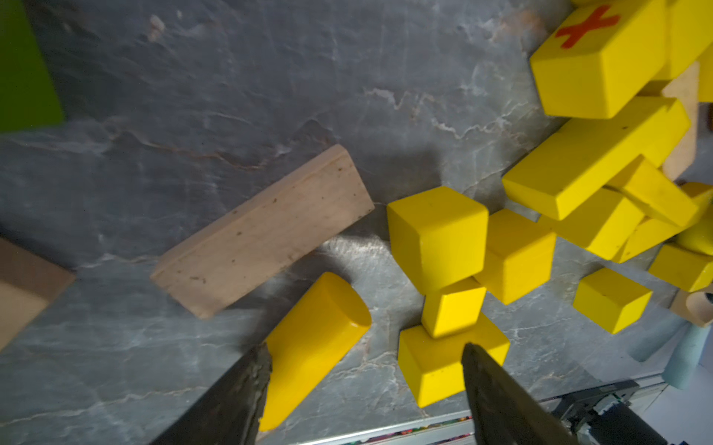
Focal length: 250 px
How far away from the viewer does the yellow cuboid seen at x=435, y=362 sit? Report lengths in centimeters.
Approximately 13.3 cm.
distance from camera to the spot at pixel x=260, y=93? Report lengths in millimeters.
Depth: 82 mm.
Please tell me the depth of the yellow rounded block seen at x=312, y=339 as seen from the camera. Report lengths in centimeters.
About 10.0 cm from the camera.
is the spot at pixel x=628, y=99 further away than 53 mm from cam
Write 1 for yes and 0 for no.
1
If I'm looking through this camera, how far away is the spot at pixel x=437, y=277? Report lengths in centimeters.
The spot at pixel x=437, y=277 sits about 10.1 cm away.
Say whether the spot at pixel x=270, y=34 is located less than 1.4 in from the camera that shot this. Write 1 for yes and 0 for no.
0
